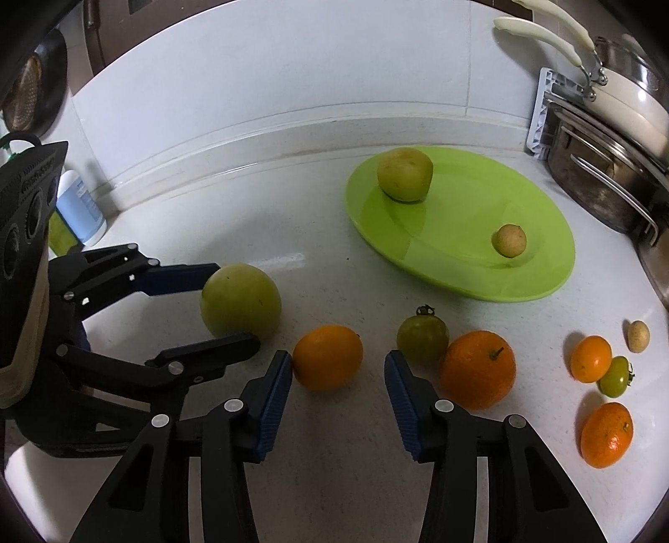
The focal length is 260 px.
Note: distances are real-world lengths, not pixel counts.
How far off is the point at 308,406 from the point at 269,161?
31.7 centimetres

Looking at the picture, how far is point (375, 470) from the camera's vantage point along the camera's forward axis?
104mm

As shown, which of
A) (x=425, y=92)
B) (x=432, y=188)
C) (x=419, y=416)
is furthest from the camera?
(x=425, y=92)

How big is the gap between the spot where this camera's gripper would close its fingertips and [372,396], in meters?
0.029

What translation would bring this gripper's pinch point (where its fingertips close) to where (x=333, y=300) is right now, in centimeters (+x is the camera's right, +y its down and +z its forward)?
(-0.4, -2.7, 4.1)

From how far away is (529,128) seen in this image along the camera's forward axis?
28.8cm

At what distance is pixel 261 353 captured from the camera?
15.0 centimetres

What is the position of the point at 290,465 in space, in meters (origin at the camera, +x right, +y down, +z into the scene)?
(-0.025, 0.093, 0.109)

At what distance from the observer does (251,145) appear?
297mm

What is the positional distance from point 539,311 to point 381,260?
5.09 inches

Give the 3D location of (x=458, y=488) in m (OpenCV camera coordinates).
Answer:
(0.029, 0.049, 0.043)

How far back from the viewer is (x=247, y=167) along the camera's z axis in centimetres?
31.6

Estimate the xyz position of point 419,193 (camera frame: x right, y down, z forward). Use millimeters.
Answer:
(68, -78, 200)

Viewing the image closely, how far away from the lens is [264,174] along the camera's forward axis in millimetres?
296

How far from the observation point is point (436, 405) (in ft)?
0.249

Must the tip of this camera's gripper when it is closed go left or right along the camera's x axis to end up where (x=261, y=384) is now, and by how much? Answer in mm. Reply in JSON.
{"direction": "left", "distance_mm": 30}

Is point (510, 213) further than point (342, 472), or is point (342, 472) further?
point (510, 213)

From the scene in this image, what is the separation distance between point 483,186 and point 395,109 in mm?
164

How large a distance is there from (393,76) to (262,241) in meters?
0.276

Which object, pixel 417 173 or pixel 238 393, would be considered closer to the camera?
pixel 238 393

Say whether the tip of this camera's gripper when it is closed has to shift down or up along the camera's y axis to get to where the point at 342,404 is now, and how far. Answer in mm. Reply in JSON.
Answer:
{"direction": "down", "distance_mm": 27}

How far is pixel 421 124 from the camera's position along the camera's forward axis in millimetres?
295

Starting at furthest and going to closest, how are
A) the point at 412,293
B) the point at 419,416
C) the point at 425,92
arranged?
the point at 425,92 > the point at 412,293 > the point at 419,416

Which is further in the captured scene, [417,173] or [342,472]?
[417,173]

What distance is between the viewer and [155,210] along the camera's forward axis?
28.7 centimetres

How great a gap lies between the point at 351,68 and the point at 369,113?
71 millimetres

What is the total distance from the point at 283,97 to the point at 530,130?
1.259 ft
